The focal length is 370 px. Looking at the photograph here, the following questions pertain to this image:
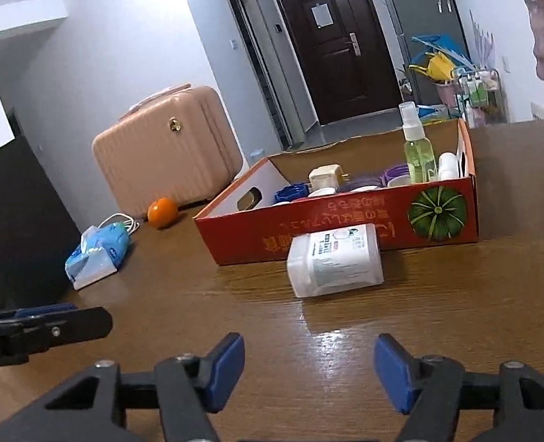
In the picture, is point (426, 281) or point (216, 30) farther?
point (216, 30)

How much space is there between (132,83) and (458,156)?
3.179 meters

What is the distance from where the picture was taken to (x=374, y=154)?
0.538 metres

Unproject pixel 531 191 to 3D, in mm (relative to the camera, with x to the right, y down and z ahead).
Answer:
(301, -42, 356)

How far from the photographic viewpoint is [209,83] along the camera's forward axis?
2815 mm

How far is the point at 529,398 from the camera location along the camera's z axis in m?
0.066

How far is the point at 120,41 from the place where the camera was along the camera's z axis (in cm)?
284.3

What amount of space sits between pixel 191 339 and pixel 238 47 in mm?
3422

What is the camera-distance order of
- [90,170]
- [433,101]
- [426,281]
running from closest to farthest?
[426,281] < [433,101] < [90,170]

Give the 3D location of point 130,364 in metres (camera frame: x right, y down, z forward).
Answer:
(-0.152, 0.146, 0.349)

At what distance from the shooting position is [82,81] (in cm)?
316.1

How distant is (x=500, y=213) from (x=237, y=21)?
3636mm

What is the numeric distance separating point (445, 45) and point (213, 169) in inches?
88.79

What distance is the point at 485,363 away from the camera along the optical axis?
0.199m

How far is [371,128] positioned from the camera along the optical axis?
12.917ft

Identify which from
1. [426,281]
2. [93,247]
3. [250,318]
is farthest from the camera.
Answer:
[93,247]

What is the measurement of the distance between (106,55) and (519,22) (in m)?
3.208

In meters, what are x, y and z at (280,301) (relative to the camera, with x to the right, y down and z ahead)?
(0.008, 0.078, 0.356)

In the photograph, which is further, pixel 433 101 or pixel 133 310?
pixel 433 101

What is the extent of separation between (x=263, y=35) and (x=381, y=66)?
60.17 inches

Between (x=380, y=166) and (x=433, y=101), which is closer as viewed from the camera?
(x=380, y=166)

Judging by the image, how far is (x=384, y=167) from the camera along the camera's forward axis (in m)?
0.540

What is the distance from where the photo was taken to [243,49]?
11.008ft
